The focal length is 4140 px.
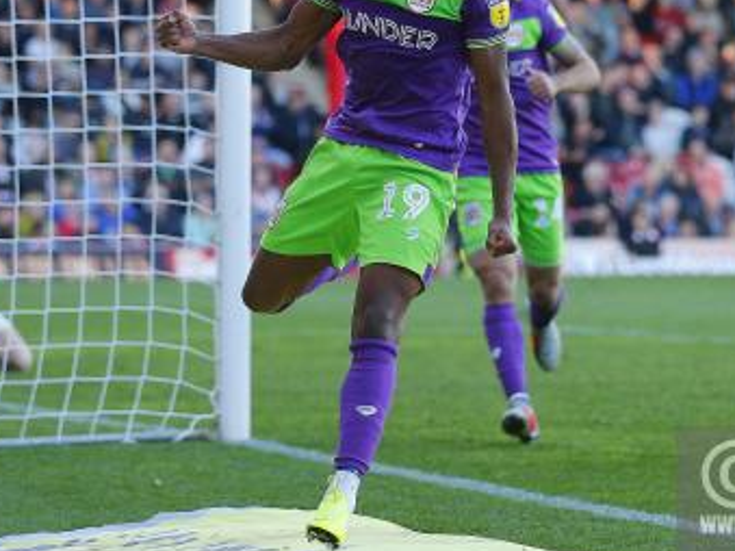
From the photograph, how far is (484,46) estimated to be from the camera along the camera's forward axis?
12.4 metres

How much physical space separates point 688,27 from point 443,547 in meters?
45.7

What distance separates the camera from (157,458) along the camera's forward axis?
55.8ft

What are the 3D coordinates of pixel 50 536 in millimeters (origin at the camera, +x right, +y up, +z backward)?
(-979, -808, -12830)

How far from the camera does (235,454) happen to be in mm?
17242

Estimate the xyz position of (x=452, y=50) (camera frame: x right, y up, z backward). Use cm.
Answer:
(26, 68, -1256)

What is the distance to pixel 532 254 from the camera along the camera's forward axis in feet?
61.4

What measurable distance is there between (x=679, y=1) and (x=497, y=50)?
46229 millimetres

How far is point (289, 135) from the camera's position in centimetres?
4957

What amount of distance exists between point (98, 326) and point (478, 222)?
13203 mm

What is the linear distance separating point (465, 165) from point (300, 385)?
558cm

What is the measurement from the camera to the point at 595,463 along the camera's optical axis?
16.3 metres

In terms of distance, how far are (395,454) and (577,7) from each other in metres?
39.0

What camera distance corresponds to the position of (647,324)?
3267 centimetres

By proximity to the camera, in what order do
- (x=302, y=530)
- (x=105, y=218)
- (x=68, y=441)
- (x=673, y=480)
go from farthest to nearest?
1. (x=105, y=218)
2. (x=68, y=441)
3. (x=673, y=480)
4. (x=302, y=530)

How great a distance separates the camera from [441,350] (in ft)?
91.7

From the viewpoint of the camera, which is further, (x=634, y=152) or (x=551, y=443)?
(x=634, y=152)

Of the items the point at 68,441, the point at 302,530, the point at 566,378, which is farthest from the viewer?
the point at 566,378

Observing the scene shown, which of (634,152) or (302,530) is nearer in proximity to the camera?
(302,530)

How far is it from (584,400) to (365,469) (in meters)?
9.50

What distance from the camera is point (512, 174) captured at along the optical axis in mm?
12700

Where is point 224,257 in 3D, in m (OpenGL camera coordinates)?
(-0.62, 0.08, -17.95)

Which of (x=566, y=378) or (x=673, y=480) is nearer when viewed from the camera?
(x=673, y=480)
